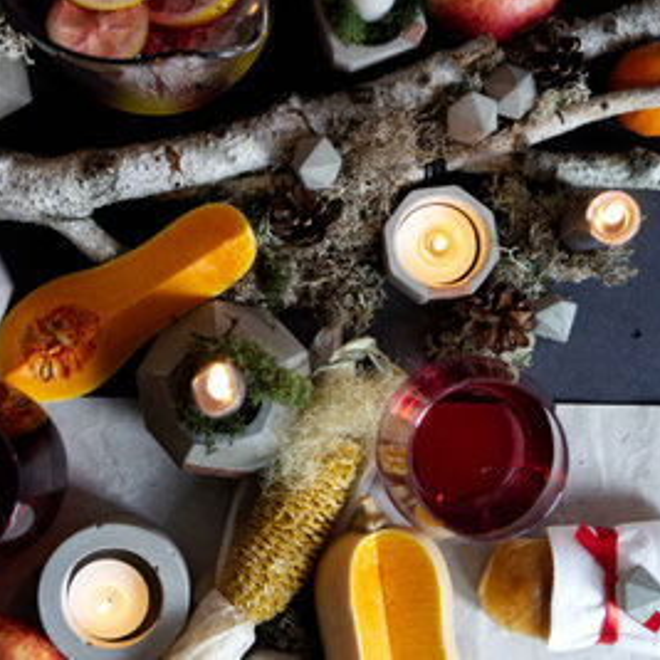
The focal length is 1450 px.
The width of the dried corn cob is 4.5 cm.
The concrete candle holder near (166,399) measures 9.6 cm across.
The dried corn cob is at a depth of 82.9 cm.
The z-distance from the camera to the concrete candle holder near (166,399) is 81.3 cm.
